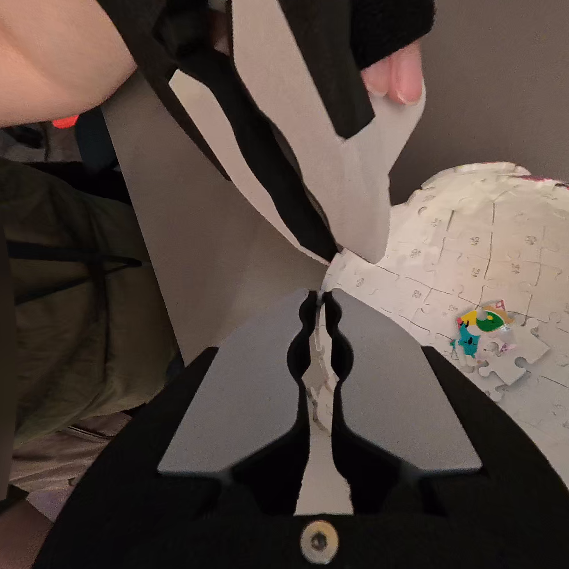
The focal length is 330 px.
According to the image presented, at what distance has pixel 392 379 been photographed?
8.0cm

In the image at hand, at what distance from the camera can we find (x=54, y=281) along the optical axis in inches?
16.03

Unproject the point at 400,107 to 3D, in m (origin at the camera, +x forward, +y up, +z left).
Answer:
(0.117, 0.061, -0.041)

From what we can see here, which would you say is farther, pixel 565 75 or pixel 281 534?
pixel 565 75

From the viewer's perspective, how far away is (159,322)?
0.49m

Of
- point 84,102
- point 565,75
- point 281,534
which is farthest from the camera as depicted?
point 84,102

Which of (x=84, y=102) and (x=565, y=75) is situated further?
(x=84, y=102)

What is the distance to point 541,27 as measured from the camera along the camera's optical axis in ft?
0.50

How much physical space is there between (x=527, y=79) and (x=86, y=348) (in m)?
0.48

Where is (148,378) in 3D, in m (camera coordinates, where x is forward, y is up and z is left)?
(0.508, -0.143, 0.197)

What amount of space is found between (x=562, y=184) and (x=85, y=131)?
2.243ft

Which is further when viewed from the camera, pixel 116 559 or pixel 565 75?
pixel 565 75

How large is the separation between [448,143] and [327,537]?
19.8cm

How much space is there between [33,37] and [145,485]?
35.6 centimetres

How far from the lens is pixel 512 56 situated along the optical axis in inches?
6.31

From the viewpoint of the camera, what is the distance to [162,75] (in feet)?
0.43

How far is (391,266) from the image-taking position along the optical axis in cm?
17.6

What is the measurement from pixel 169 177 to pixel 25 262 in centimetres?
19.7

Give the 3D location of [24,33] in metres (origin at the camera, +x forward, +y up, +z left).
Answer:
(0.292, 0.184, 0.190)

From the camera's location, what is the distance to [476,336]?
0.17 m

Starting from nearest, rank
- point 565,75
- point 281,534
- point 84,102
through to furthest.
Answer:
1. point 281,534
2. point 565,75
3. point 84,102

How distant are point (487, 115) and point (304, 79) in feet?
0.44

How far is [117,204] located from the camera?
542 millimetres
